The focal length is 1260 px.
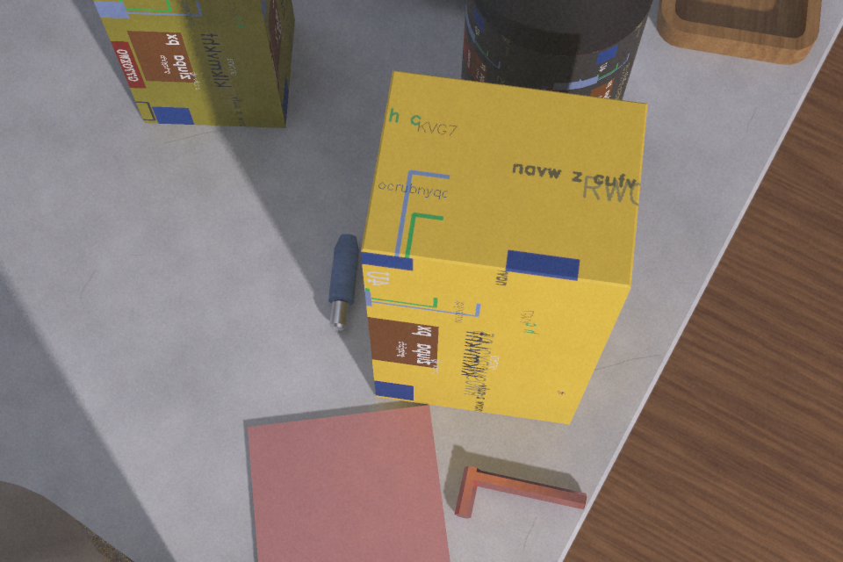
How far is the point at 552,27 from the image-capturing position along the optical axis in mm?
480

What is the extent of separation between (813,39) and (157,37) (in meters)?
0.335

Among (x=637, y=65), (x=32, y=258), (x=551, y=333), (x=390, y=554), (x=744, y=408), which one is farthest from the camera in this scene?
(x=744, y=408)

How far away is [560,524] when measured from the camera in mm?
581

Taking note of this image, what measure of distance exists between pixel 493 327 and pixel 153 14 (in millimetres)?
212

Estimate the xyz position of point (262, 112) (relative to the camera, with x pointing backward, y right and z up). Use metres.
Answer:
(-0.639, -0.081, 0.085)

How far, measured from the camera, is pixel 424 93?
0.454m

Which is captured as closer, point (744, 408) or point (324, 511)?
point (324, 511)

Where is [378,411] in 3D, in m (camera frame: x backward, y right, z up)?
(-0.597, -0.021, -0.062)

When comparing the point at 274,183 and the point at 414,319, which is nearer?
the point at 414,319

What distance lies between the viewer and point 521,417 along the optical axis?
1.962 ft

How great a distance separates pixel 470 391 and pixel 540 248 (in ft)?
0.497

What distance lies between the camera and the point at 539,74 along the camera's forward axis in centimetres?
51.3

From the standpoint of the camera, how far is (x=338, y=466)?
587mm

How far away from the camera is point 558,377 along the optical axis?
1.743 feet

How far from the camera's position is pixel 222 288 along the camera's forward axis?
622 mm

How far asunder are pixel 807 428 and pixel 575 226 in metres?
1.133
